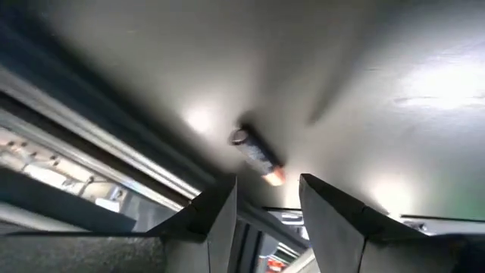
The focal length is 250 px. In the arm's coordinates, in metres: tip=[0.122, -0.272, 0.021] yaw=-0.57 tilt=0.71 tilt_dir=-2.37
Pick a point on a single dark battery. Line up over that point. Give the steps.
Single dark battery: at (256, 155)
Where the gripper would land: (274, 133)
Error right in the image: about -0.006 m
Error up in the image: about 0.000 m
Image right, in the arm's axes = (cos(yaw), sin(yaw)) = (cos(-0.57), sin(-0.57)) = (0.842, -0.540)
Image up, in the arm's axes = (-sin(yaw), cos(yaw)) = (0.540, 0.842)
Move = error right * image right + error up * image up = -0.006 * (0.842, -0.540) + 0.000 * (0.540, 0.842) = (-0.005, 0.003) m
Target = tip + move = (0.122, -0.272) + (-0.005, 0.003) = (0.117, -0.269) m
Distance to move = sqrt((-0.005)^2 + 0.003^2) = 0.006 m
Lined up before the move (within 0.02 m)? 0.006 < 0.02, so yes
